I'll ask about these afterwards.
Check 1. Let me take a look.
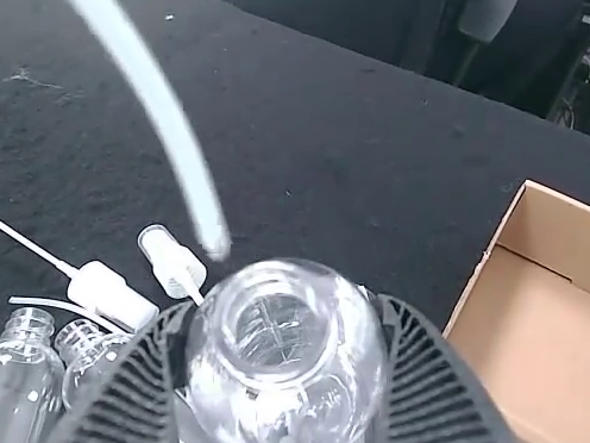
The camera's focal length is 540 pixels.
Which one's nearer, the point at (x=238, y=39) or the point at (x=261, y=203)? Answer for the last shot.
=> The point at (x=261, y=203)
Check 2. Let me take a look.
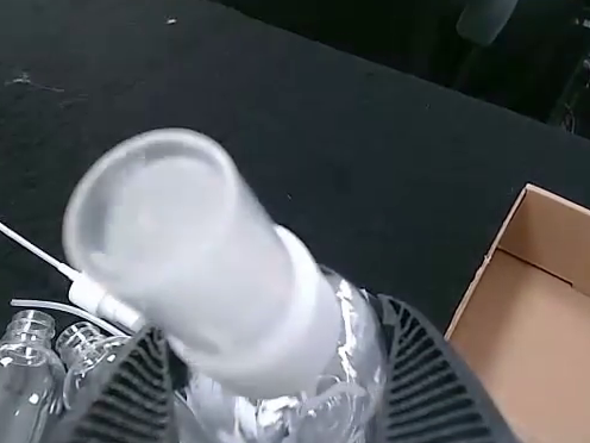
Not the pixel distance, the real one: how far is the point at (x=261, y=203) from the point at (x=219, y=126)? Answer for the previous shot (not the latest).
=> About 7.4 cm
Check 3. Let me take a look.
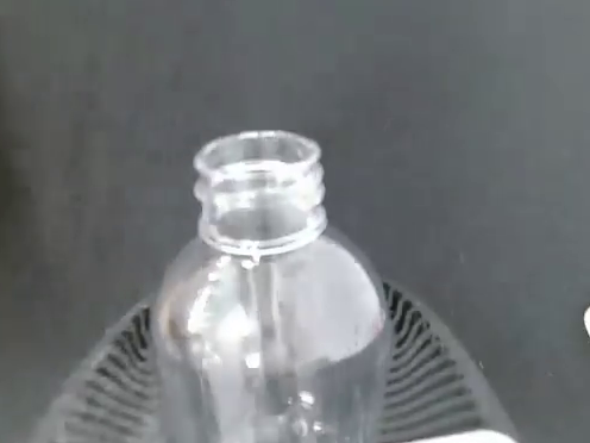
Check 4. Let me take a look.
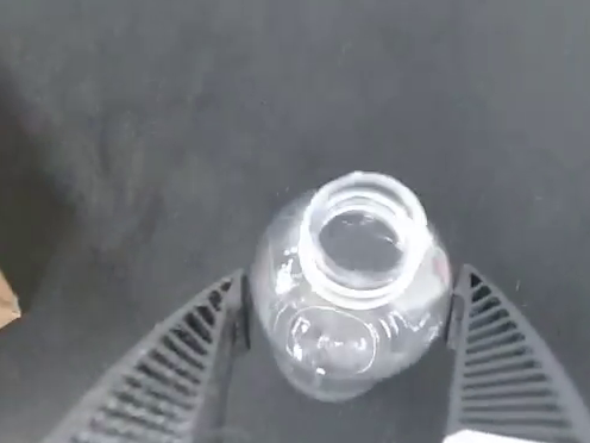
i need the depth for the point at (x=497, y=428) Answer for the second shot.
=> About 8.5 cm
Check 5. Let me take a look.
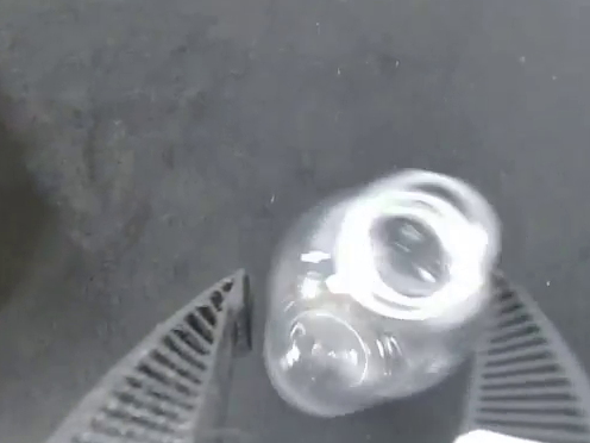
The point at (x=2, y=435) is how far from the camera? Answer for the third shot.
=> About 17.3 cm
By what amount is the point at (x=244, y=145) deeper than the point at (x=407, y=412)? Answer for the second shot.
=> About 27.0 cm
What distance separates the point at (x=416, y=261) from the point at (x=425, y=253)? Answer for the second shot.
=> About 0.9 cm
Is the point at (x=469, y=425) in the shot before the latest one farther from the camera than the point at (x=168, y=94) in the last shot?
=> No
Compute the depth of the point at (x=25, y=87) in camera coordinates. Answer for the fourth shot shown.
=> About 20.4 cm
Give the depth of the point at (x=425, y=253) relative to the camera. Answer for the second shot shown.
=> About 31.4 cm
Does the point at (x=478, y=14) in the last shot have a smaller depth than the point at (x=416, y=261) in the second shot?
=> Yes
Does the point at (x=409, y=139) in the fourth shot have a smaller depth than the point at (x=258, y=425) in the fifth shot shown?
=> No
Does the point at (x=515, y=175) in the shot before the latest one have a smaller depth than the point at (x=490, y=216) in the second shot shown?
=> Yes
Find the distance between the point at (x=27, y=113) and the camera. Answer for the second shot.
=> About 36.3 cm
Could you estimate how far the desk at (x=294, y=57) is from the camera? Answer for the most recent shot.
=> About 21.1 cm
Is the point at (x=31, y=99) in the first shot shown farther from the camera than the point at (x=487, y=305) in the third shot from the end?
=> Yes
